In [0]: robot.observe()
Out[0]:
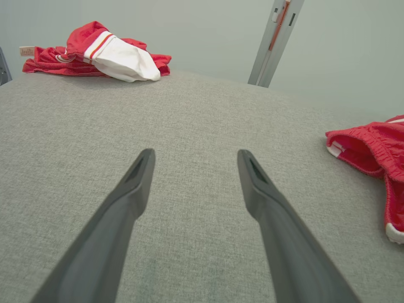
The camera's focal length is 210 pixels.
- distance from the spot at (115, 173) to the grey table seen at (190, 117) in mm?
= 130
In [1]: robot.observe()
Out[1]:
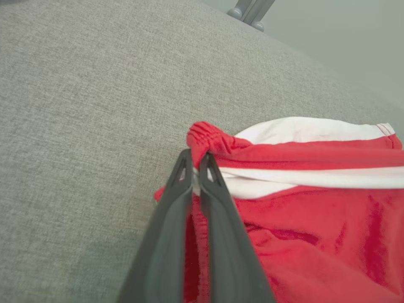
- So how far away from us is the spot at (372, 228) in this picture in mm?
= 178
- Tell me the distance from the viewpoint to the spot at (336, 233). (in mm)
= 163
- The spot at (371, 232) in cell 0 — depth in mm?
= 204
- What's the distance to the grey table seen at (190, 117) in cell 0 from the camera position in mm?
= 285
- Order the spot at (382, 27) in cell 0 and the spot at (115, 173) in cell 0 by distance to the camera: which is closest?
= spot at (115, 173) in cell 0
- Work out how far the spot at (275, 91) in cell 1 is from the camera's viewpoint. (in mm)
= 216
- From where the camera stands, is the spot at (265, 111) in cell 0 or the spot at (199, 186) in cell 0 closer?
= spot at (199, 186) in cell 0
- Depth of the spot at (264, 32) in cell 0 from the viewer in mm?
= 657
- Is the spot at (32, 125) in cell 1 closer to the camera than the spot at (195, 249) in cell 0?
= yes
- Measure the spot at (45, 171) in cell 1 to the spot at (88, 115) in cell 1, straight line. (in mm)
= 43
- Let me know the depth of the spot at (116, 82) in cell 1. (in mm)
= 145
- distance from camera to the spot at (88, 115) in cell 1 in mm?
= 128
